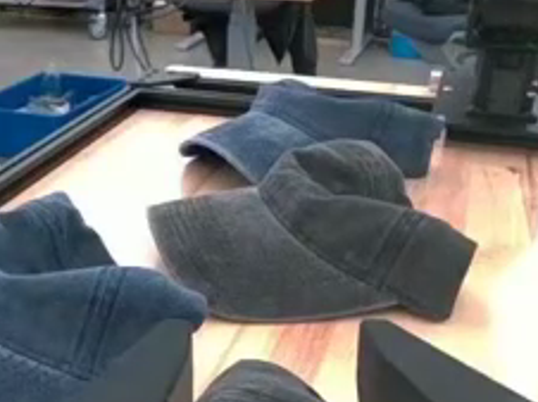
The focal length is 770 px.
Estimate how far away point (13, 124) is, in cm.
309.7
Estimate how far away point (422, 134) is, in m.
0.65
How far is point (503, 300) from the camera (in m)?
0.47
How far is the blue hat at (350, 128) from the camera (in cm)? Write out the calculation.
Actual span: about 20.0 cm
Opposite edges: (200, 134), (438, 126)
Span in the image = sqrt((438 - 200)^2 + (134 - 126)^2) = 238 px
Distance from the camera = focal length * actual span / span in the image = 770 * 20.0 / 238 = 64.7 cm
